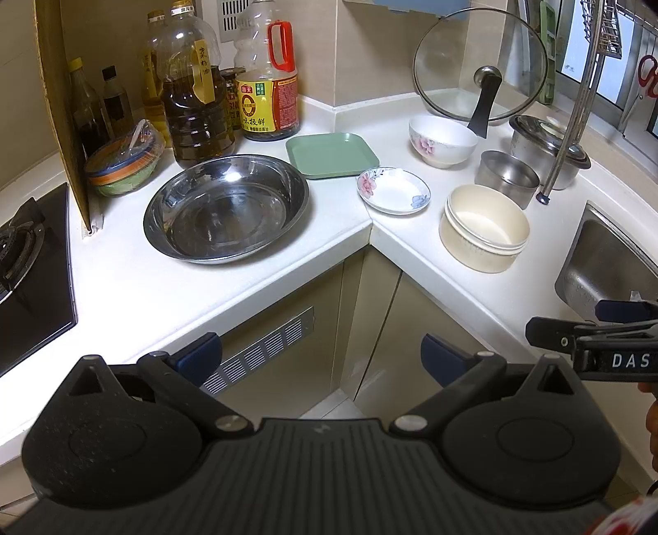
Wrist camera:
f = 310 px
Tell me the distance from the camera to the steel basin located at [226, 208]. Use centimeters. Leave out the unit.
39.1
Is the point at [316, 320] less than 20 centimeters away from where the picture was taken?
no
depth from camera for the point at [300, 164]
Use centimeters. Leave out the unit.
46.6
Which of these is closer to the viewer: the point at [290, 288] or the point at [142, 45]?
point at [290, 288]
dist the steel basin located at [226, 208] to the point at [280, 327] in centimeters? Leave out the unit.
18.4
